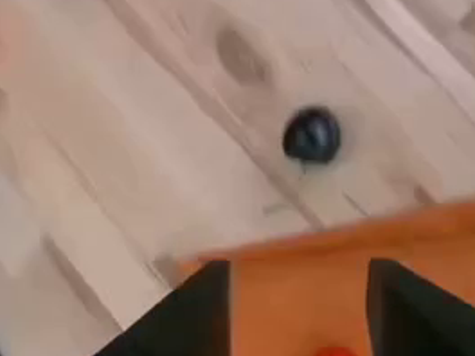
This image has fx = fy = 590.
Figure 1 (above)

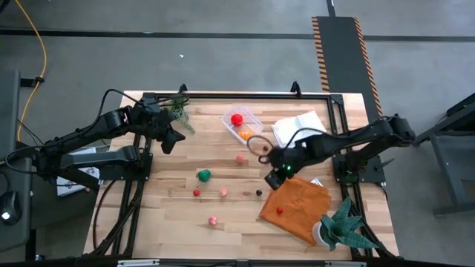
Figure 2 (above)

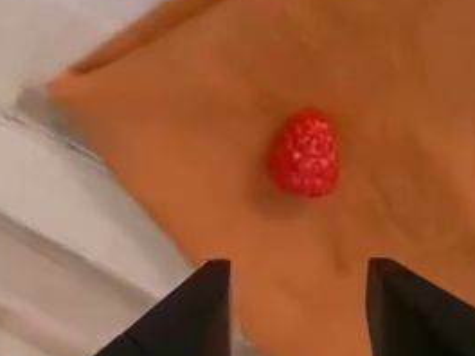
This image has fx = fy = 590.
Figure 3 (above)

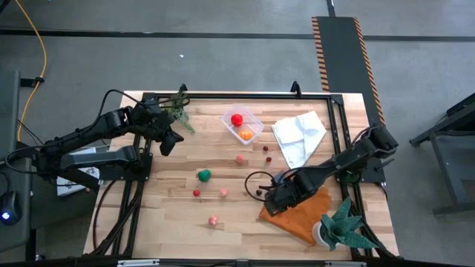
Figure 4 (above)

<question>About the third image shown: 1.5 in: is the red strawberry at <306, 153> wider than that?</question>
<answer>No</answer>
